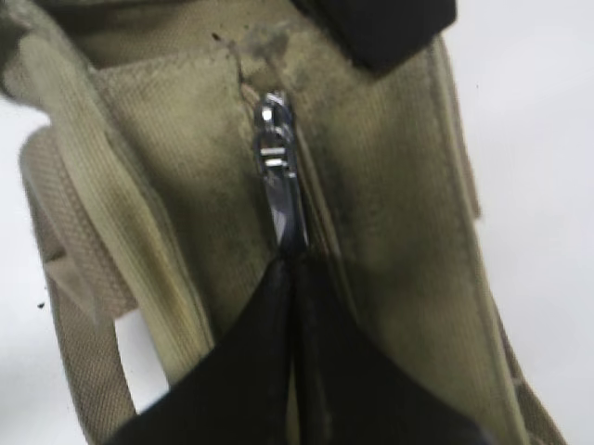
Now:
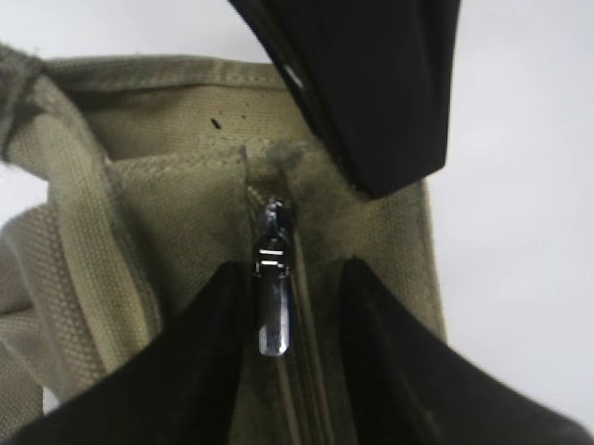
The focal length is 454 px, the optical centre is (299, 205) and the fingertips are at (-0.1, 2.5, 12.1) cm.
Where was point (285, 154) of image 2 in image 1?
[265, 38]
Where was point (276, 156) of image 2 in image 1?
[255, 41]
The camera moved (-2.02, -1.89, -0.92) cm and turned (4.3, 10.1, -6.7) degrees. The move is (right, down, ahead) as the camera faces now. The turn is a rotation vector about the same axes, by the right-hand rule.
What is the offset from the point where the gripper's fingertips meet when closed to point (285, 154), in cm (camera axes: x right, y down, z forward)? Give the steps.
Same point in image 1: (265, 38)
Lens distortion: small
With the camera's turn undone = (265, 38) rotated by (-4.3, -10.1, 6.7) degrees = (203, 65)
Parallax in y = 65 - 154 = -89 px
Pixels from centre = 65 - 205 = -140 px
Depth = (focal length * move down - pixels from centre * move ahead) / parallax = (454 * (-1.89) - (-140) * (-0.92)) / (-89) = (-858.06 - 128.8) / (-89) = -986.86 / (-89) = 11.1 cm
Right of the camera = (x - centre x) * depth / focal length = (285 - 299) * 11.1 / 454 = -0.3 cm
Down from the camera = (y - centre y) * depth / focal length = (154 - 205) * 11.1 / 454 = -1.2 cm
Offset = (right, down, depth) - fingertips = (-0.3, -1.2, 11.1) - (-0.1, 2.5, 12.1) = (-0.2, -3.7, -1.0) cm
If I closed now, would that point be between the fingertips? no
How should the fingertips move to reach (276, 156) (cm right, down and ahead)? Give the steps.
Same point in image 1: (255, 41)
Lens distortion: small
With the camera's turn undone = (255, 41) rotated by (-4.3, -10.1, 6.7) degrees = (192, 66)
Parallax in y = 66 - 156 = -90 px
Pixels from centre = 66 - 205 = -139 px
Depth = (focal length * move down - pixels from centre * move ahead) / parallax = (454 * (-1.89) - (-139) * (-0.92)) / (-90) = (-858.06 - 127.88) / (-90) = -985.94 / (-90) = 11.0 cm
Right of the camera = (x - centre x) * depth / focal length = (276 - 299) * 11.0 / 454 = -0.6 cm
Down from the camera = (y - centre y) * depth / focal length = (156 - 205) * 11.0 / 454 = -1.2 cm
Offset = (right, down, depth) - fingertips = (-0.6, -1.2, 11.0) - (-0.1, 2.5, 12.1) = (-0.5, -3.7, -1.1) cm
If I closed now, would that point be between the fingertips? no
